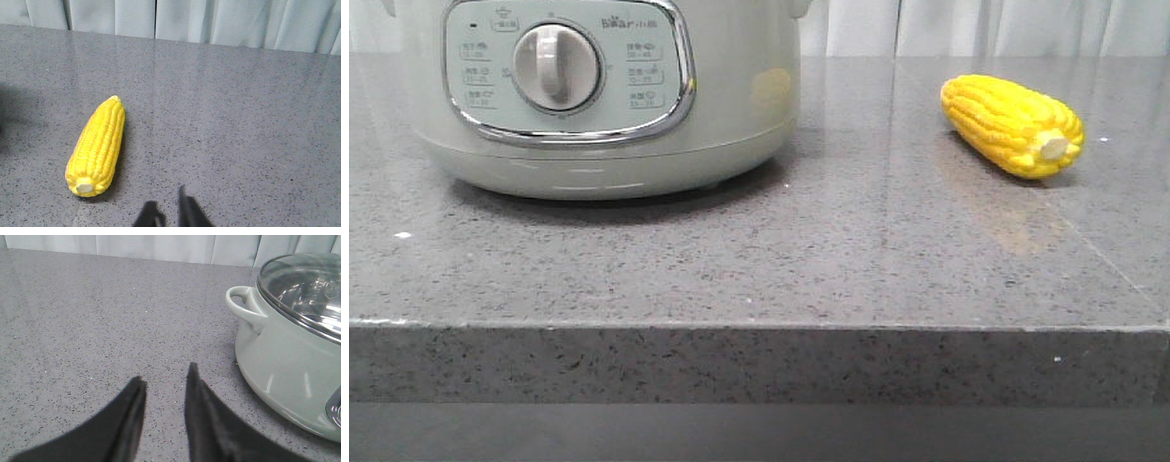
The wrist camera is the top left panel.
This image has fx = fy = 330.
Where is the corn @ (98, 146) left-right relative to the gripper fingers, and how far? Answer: 0.076 metres left
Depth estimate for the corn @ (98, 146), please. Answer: 0.354 metres
